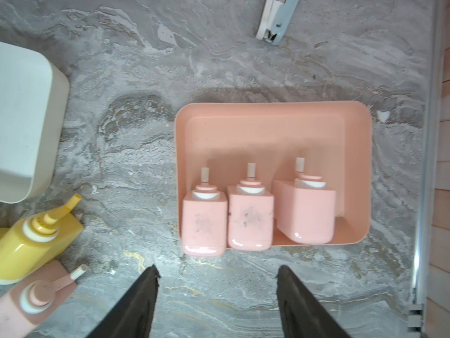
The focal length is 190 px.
Aligning with the white storage box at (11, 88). Lateral correction? Vertical correction?
left 12.0 inches; up 2.4 inches
Is the closest approach of the TCP's axis to the pink tray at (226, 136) within 0.83 inches? Write 1 for yes and 0 for no.
1
Must the jaws be moved left so they line up with the yellow bottle-shaped sharpener at (40, 236)? Write 1 for yes and 0 for no.
1
